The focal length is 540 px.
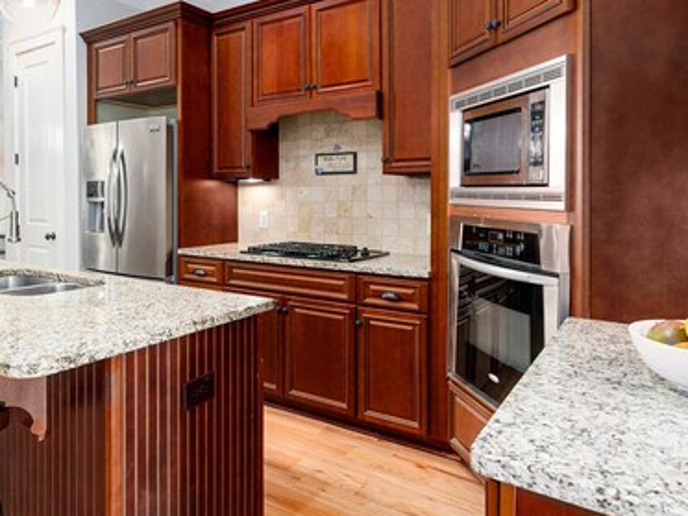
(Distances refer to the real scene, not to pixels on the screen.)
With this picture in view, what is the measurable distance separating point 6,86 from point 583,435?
4709 millimetres

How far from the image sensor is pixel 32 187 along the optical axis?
393 cm

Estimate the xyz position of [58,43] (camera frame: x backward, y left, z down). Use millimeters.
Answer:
(-3698, 2155, -1618)

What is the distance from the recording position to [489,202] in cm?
221

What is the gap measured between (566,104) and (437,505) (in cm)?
159

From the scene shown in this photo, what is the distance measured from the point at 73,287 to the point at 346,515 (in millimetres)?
1414

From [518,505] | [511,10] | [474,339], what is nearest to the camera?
[518,505]

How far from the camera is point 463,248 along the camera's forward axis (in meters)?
2.39

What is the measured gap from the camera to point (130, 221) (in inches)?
137

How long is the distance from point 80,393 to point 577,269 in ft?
4.82

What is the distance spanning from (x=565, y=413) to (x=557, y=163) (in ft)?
3.52

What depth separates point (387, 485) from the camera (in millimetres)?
2451

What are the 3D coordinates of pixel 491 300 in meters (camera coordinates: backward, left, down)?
(-2.23, -0.55, 0.15)

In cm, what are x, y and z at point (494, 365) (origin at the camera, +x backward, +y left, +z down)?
(-223, -56, 40)

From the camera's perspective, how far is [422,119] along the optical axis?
2798mm

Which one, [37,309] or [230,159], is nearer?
[37,309]

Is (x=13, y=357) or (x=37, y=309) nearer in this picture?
(x=13, y=357)

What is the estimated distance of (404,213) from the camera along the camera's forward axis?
3253 millimetres

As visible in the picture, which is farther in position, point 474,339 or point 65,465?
point 474,339

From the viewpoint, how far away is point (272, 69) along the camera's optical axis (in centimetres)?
323

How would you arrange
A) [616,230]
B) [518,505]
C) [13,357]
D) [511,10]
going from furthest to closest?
[511,10] > [616,230] > [13,357] > [518,505]

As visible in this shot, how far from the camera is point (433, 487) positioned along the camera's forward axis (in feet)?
8.08

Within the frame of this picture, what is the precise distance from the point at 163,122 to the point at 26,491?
2352mm
